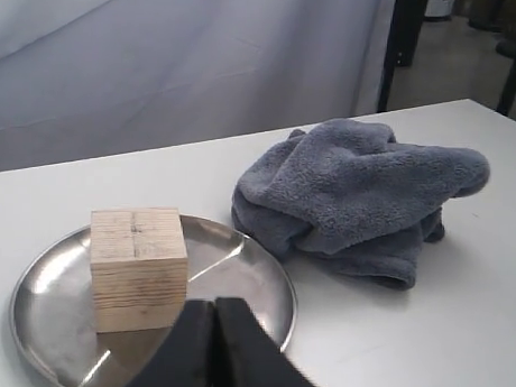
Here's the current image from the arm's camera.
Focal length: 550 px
How far from the camera would you say the cube at <138, 266> is (millimeters)? Answer: 459
How wide is the cube at <138, 266>, for grasping purposes (millimeters)? Answer: 81
